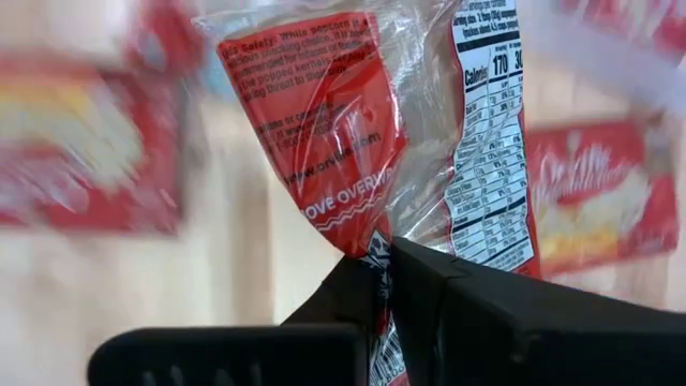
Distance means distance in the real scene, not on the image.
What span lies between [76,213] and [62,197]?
0.01m

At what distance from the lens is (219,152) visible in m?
0.24

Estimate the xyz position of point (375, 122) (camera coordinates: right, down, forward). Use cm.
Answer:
(0.9, -2.2, 10.2)

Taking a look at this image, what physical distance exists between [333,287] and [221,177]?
194 mm

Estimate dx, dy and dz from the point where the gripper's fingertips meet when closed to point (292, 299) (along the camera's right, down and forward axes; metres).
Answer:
(-0.050, 0.057, 0.145)

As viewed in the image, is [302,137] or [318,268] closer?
[302,137]

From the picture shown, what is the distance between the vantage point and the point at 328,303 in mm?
66

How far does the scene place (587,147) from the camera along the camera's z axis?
249 mm

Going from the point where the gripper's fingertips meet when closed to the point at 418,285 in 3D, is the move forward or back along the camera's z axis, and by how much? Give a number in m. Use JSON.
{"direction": "back", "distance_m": 0.034}

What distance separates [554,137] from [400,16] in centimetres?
19.4

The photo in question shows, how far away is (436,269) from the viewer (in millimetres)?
69

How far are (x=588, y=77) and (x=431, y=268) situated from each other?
263 mm

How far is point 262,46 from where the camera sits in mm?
95

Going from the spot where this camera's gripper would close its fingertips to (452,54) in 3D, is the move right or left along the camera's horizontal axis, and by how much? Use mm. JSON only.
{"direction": "right", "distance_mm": 26}

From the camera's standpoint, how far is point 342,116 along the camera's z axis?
9.9 cm

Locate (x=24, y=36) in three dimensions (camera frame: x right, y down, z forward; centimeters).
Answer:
(-21.3, -10.5, 22.8)

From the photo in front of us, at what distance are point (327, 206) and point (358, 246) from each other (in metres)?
0.01

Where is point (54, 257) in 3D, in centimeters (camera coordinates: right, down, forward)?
(-20.5, 4.3, 24.1)

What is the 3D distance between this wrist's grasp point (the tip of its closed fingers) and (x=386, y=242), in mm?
13

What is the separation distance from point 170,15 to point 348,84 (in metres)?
0.19

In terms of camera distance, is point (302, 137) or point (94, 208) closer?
point (302, 137)

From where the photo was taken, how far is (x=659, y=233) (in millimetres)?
258

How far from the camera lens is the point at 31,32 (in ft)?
0.75

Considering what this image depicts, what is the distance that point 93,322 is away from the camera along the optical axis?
0.25 metres
